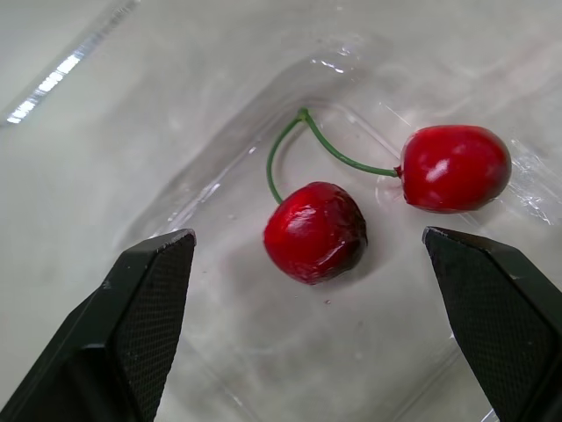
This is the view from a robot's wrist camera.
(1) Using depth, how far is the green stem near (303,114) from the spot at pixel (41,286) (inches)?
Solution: 4.7
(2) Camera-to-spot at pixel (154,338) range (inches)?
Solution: 2.8
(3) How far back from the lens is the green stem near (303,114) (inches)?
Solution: 5.0
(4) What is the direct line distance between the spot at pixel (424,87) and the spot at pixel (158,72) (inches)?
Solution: 4.0
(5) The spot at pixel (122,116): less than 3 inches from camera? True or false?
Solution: false
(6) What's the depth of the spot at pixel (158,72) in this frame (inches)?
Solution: 5.3
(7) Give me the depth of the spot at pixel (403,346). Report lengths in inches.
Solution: 4.5
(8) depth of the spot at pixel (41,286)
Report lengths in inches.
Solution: 5.1
